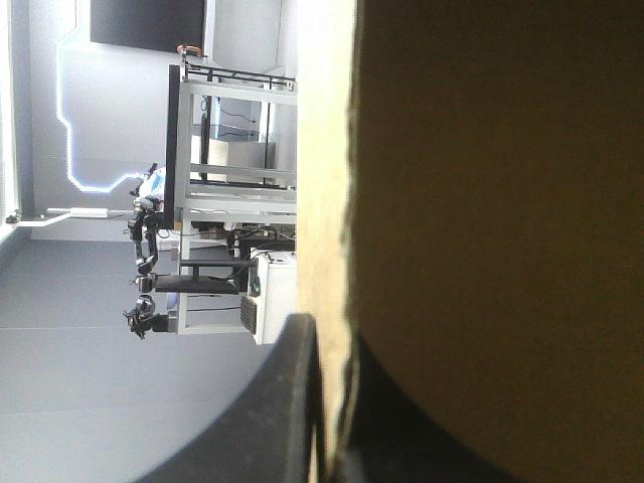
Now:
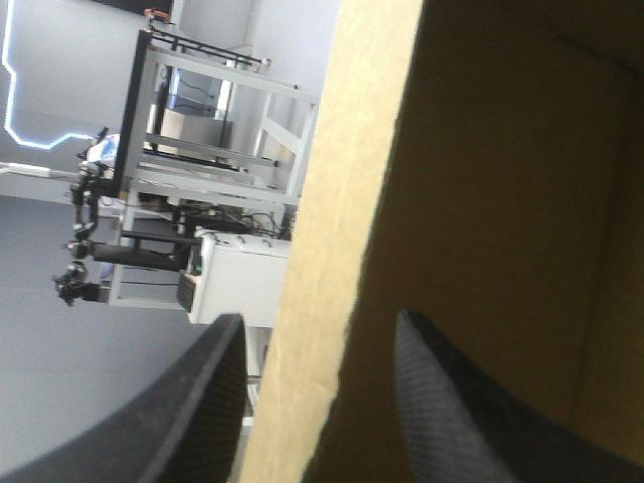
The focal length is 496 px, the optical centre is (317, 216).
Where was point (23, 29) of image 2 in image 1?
[73, 84]
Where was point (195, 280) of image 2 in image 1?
[255, 301]
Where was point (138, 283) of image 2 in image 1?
[203, 310]
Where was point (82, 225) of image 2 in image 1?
[143, 260]
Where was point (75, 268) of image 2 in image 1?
[143, 301]
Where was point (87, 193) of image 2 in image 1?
[144, 228]
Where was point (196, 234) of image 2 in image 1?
[251, 256]
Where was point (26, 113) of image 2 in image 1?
[86, 160]
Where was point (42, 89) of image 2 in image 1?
[96, 137]
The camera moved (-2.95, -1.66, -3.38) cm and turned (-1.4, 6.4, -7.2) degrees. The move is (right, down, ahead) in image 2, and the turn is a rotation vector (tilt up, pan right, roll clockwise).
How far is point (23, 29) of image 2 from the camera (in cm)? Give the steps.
Match in image 1: (73, 84)
Lens distortion: small
Corrected for the turn = (73, 84) rotated by (1.4, -6.4, 7.2) degrees = (19, 27)
Parallax in x = 19 - 23 = -4 px, too small to triangulate
Estimated depth: about 451.3 cm
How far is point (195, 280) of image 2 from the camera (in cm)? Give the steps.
Match in image 1: (255, 301)
Lens distortion: small
Corrected for the turn = (255, 301) rotated by (1.4, -6.4, 7.2) degrees = (188, 278)
Parallax in x = 188 - 195 = -7 px, too small to triangulate
Estimated depth: about 257.6 cm
